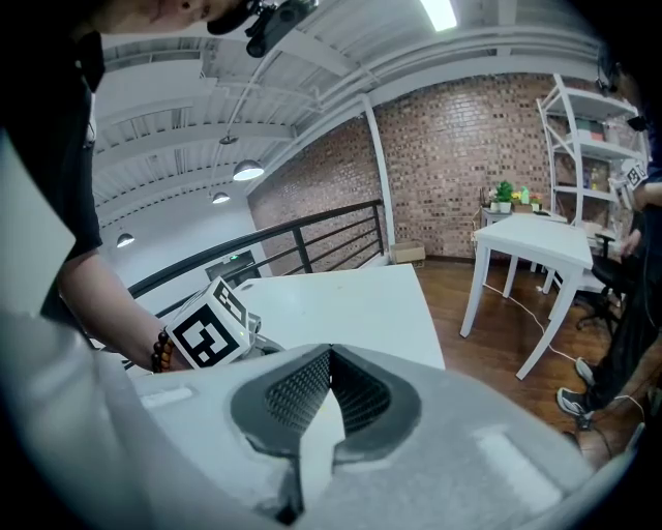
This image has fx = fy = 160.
I'd like to know which is nearer the camera: pixel 450,193 or pixel 288,177. Pixel 450,193
What's the spatial distance between pixel 338,129 and pixel 235,264? About 5.74 m
Identify whichever of pixel 429,213 and pixel 235,264 lies farther from the camera. Pixel 235,264
Estimate depth: pixel 314,236. About 3.71 m
depth of pixel 338,129 About 2.16 m
How far is pixel 469,263 from where the picture was taken? About 1.75 m
Pixel 469,263 from pixel 314,236, distance? About 3.09 m
